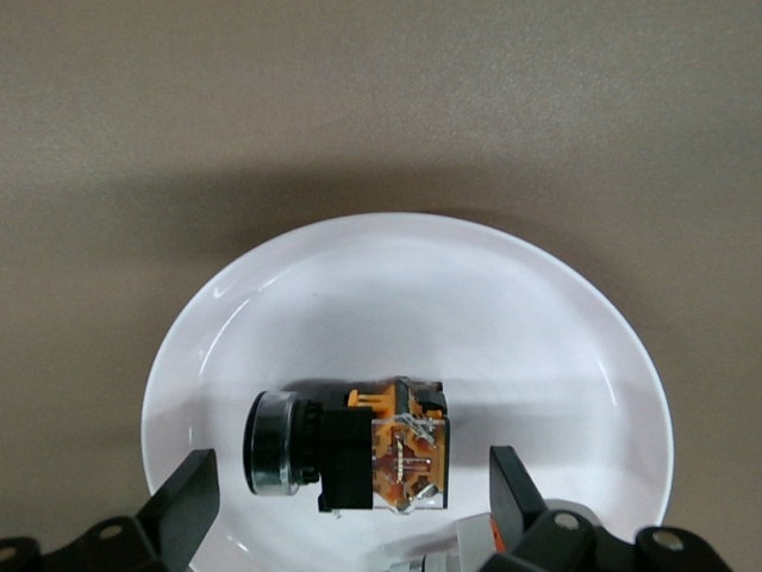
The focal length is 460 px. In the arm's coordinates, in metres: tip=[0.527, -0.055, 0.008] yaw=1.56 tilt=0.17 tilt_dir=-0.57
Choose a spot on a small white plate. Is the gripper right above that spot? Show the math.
Small white plate: pixel (417, 287)
Going straight down, the gripper lands at: (353, 455)
Error right in the image ≈ 0.021 m
Error up in the image ≈ 0.057 m
Image right, in the arm's axes = (cos(yaw), sin(yaw)) = (cos(1.56), sin(1.56)) = (0.011, 1.000)
Image up, in the arm's axes = (-sin(yaw), cos(yaw)) = (-1.000, 0.011)
Move = error right × image right + error up × image up = 0.021 × (0.011, 1.000) + 0.057 × (-1.000, 0.011) = (-0.057, 0.022) m
Target = tip + move = (0.527, -0.055) + (-0.057, 0.022) = (0.470, -0.033) m
Length of the move = √((-0.057)² + 0.022²) = 0.061 m
Lined up (within 0.02 m)? 0.061 ≥ 0.02, so no
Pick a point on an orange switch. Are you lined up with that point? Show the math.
Orange switch: pixel (351, 448)
Going straight down, the gripper lands at: (353, 455)
Error right in the image ≈ 0.001 m
Error up in the image ≈ 0.007 m
Image right, in the arm's axes = (cos(yaw), sin(yaw)) = (cos(1.56), sin(1.56)) = (0.011, 1.000)
Image up, in the arm's axes = (-sin(yaw), cos(yaw)) = (-1.000, 0.011)
Move = error right × image right + error up × image up = 0.001 × (0.011, 1.000) + 0.007 × (-1.000, 0.011) = (-0.007, 0.001) m
Target = tip + move = (0.527, -0.055) + (-0.007, 0.001) = (0.520, -0.054) m
Length of the move = √((-0.007)² + 0.001²) = 0.007 m
Lined up (within 0.02 m)? 0.007 < 0.02, so yes
